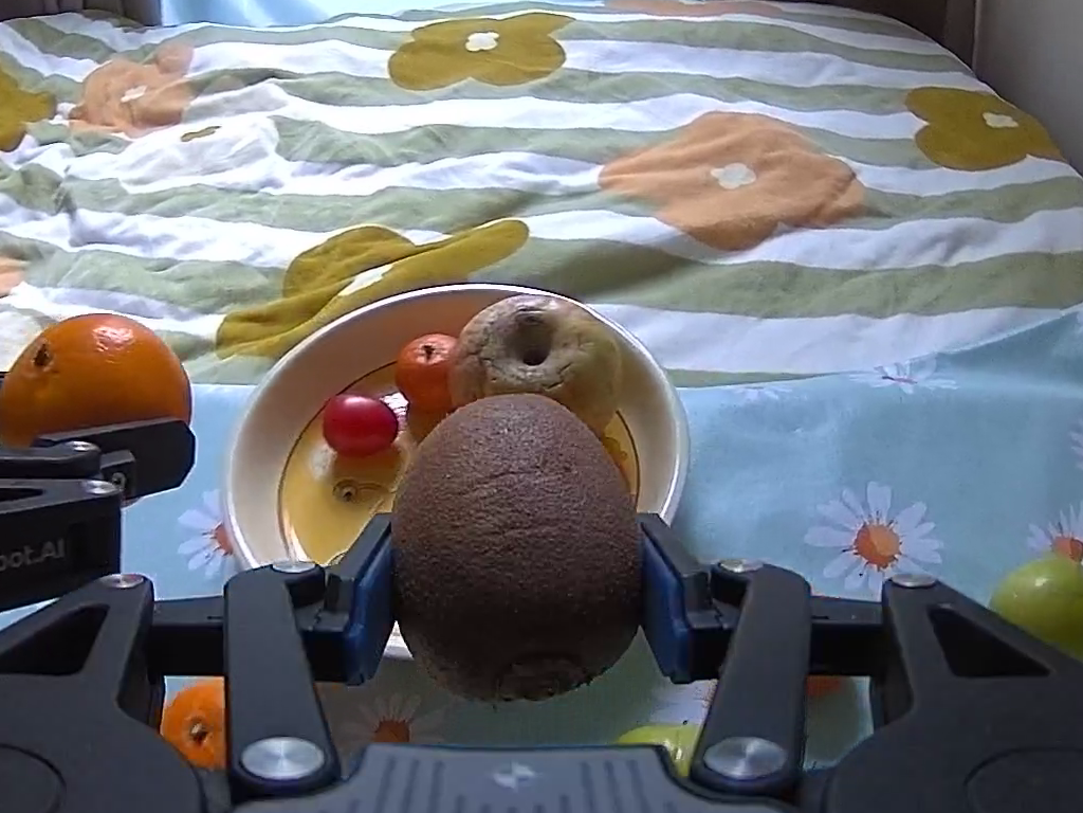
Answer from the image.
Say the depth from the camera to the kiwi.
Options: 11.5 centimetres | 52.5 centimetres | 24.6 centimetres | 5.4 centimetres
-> 11.5 centimetres
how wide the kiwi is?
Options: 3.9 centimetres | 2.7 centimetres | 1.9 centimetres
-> 3.9 centimetres
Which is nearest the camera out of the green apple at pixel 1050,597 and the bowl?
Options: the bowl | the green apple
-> the green apple
